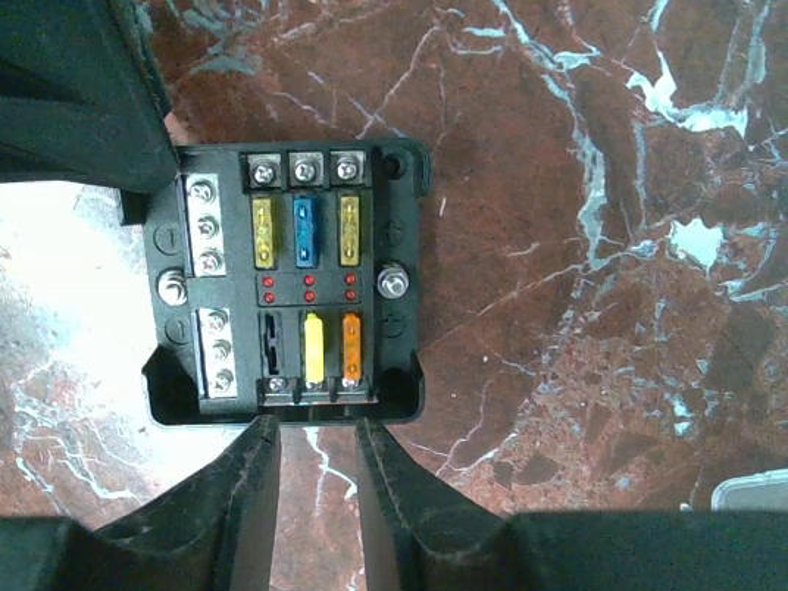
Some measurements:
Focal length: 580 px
open gripper how much for the fuse box at 283,244? About 84 mm, judging by the image.
how far away is the fuse box at 283,244 from the camera in this shot It's 171 mm away.
